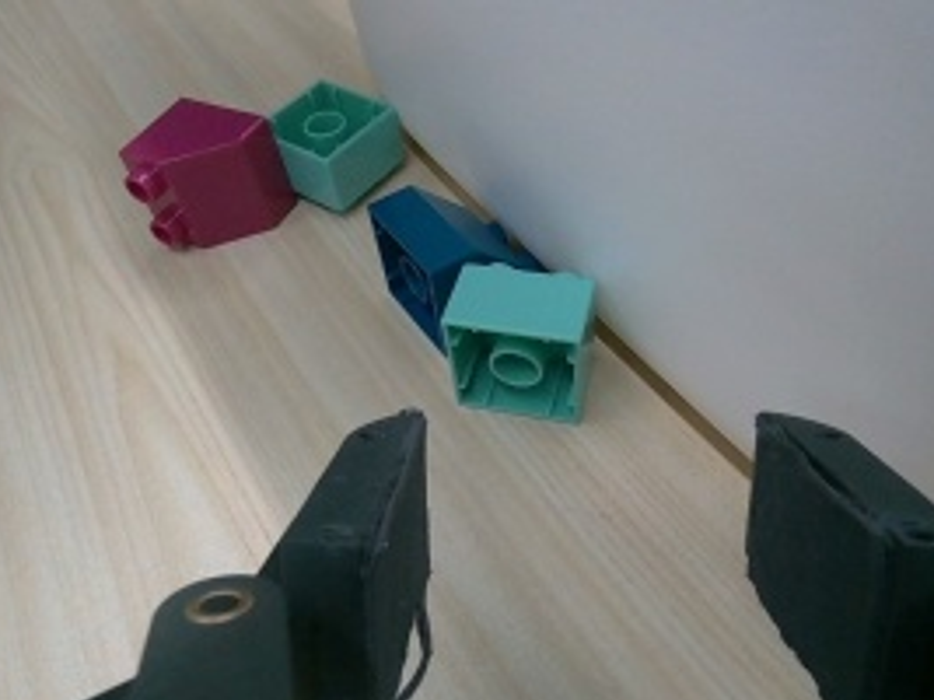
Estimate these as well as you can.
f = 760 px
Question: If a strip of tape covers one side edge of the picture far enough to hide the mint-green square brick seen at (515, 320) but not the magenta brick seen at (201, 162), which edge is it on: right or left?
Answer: right

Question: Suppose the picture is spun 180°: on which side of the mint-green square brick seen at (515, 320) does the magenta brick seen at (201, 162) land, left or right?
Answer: right

